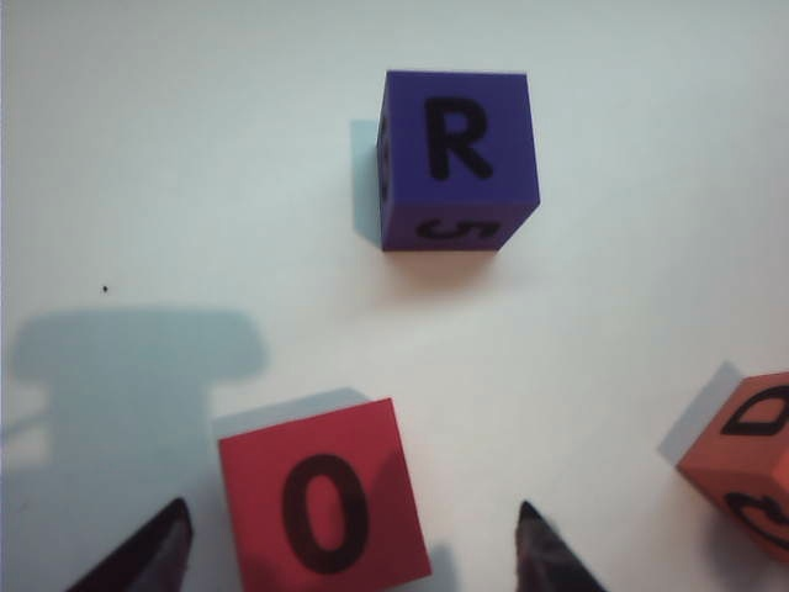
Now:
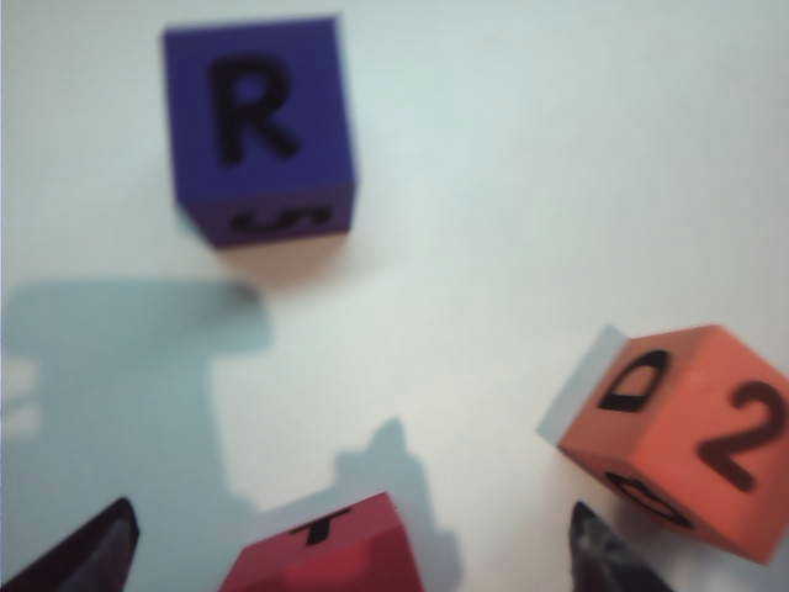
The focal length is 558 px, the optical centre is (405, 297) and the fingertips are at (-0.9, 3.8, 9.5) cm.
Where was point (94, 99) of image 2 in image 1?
[299, 113]
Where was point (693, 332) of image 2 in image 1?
out of view
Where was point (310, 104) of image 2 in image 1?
[506, 139]
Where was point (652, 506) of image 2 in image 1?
[772, 532]
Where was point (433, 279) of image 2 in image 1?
[571, 300]
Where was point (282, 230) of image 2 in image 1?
[452, 239]
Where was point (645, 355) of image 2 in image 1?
[768, 390]
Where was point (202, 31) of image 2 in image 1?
[424, 73]
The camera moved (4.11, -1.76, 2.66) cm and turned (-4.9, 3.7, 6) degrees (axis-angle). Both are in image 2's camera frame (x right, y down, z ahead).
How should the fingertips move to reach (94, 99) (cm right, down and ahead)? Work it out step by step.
Match in image 1: (299, 113)
Lens distortion: small
With the camera's turn undone = (299, 113) rotated by (4.9, -3.7, -6) degrees = (235, 70)
Parallax in x = 235 − 94 = 141 px
Pixels from centre = 235 − 405 = -170 px
Depth = (focal length × move right − pixels from centre × move ahead) / parallax = (558 × 4.11 − (-170) × 2.66) / 141 = (2293.38 − (-452.2)) / 141 = 2745.58 / 141 = 19.5 cm
Right of the camera = (x − centre x) × depth / focal length = (94 − 405) × 19.5 / 558 = -10.9 cm
Down from the camera = (y − centre y) × depth / focal length = (99 − 297) × 19.5 / 558 = -6.9 cm
From the fingertips = (right, down, depth) − fingertips = (-10.9, -6.9, 19.5) − (-0.9, 3.8, 9.5) = (-10.0, -10.7, 10.0) cm
Between the fingers? no
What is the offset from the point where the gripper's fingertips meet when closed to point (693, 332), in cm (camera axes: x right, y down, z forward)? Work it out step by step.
Match in image 1: out of view, so can't triangulate
Estimated depth ≈ 17.4 cm
Right of the camera = (x − centre x) × depth / focal length = (693 − 405) × 17.4 / 558 = 9.0 cm
Down from the camera = (y − centre y) × depth / focal length = (332 − 297) × 17.4 / 558 = 1.1 cm
From the fingertips = (right, down, depth) − fingertips = (9.0, 1.1, 17.4) − (-0.9, 3.8, 9.5) = (9.9, -2.7, 7.9) cm
Between the fingers? no
